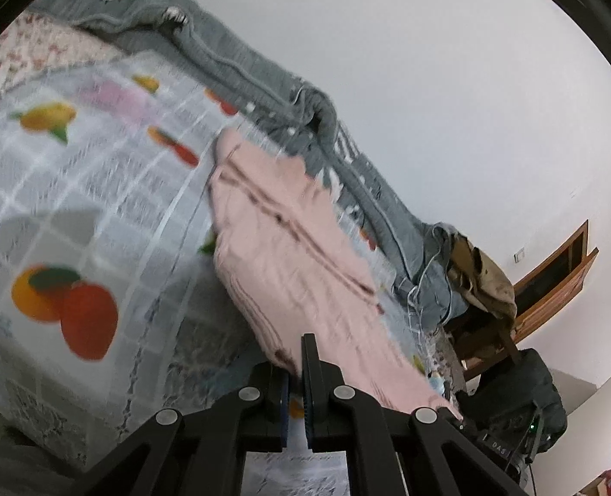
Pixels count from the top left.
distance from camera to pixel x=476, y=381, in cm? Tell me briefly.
Pixel x=476, y=381 sits 81.0 centimetres from the camera.
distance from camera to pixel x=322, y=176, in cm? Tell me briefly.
Pixel x=322, y=176 sits 63.1 centimetres from the camera.
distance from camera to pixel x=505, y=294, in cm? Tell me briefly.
Pixel x=505, y=294 sits 81.7 centimetres from the camera.
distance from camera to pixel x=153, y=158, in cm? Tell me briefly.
Pixel x=153, y=158 sits 22.9 centimetres from the camera.
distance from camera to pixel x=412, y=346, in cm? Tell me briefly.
Pixel x=412, y=346 sits 57.2 centimetres from the camera.
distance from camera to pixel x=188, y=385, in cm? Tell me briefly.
Pixel x=188, y=385 sits 16.2 centimetres from the camera.
